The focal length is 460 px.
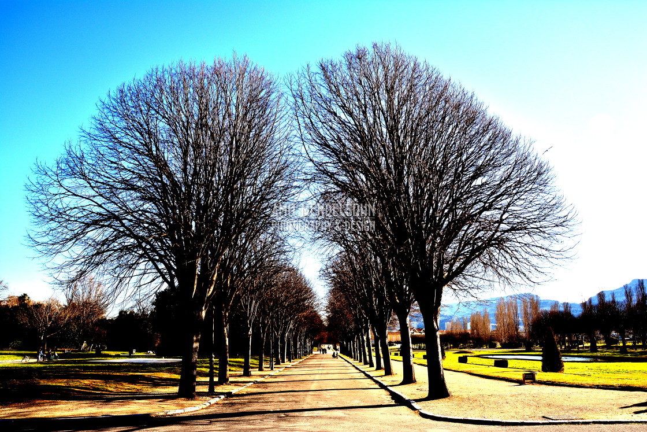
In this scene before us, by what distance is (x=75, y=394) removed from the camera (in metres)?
18.5

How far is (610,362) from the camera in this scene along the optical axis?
43.4m

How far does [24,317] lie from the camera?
228 ft

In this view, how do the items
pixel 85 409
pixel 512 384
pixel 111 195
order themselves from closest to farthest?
pixel 85 409 < pixel 111 195 < pixel 512 384

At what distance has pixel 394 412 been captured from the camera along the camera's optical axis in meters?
14.1

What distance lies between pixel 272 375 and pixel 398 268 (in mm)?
20790

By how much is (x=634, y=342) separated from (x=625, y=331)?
250 cm

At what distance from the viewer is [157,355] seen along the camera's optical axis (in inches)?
2918

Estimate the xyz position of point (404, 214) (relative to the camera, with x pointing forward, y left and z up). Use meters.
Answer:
(17.44, -3.08, 0.07)

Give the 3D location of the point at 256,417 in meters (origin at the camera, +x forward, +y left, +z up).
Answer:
(13.18, 1.93, -5.80)

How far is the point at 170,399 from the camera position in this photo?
1733 centimetres

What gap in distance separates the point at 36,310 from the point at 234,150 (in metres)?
59.7

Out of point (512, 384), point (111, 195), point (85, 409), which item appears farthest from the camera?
point (512, 384)

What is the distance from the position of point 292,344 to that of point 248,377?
40272 millimetres

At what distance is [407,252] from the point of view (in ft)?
56.5

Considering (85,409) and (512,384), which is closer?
(85,409)

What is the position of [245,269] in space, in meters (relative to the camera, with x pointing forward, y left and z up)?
(23.05, 3.92, -2.71)

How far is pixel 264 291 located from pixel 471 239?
74.9 ft

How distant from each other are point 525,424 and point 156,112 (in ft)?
52.7

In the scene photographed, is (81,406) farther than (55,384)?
No

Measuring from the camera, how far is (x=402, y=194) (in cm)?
1739

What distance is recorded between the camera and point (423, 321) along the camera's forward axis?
1755cm
